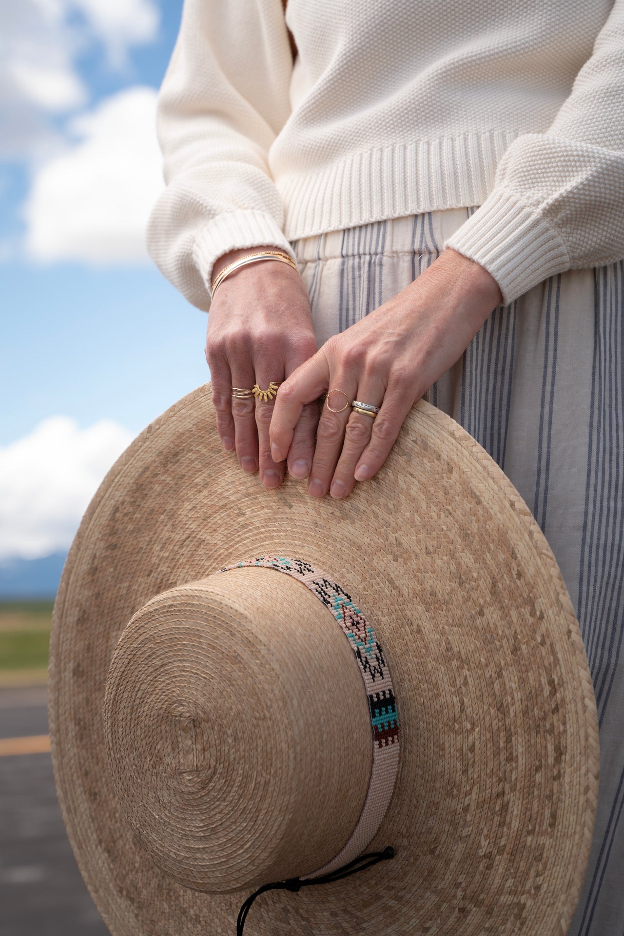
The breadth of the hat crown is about 17.5 centimeters.
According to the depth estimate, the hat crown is 57.5 centimeters from the camera.
